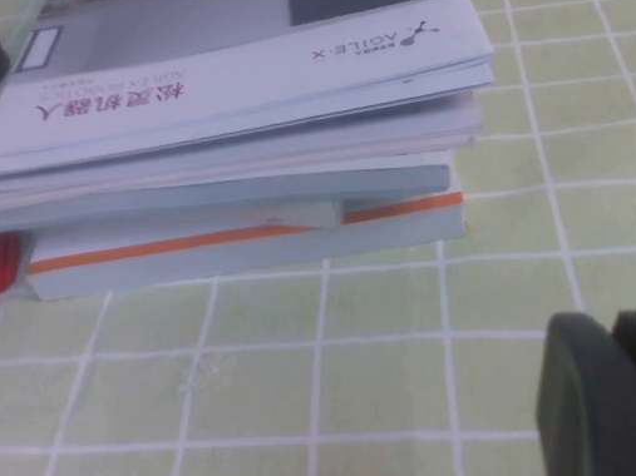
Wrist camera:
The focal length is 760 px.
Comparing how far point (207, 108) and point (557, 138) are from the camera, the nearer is point (207, 108).
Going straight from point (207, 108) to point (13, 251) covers 4.8 inches.
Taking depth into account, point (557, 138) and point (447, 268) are 3.8 inches apart.
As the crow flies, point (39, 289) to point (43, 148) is 2.5 inches.
